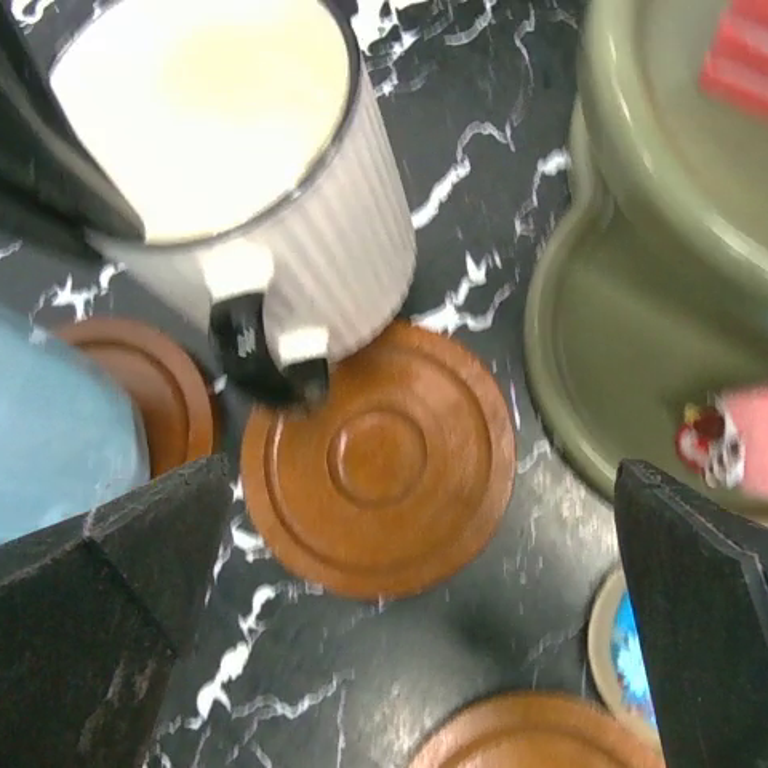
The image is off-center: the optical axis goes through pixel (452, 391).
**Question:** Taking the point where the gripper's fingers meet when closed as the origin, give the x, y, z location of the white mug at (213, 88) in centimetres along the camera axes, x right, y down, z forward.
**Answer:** (-5.7, -10.0, 3.8)

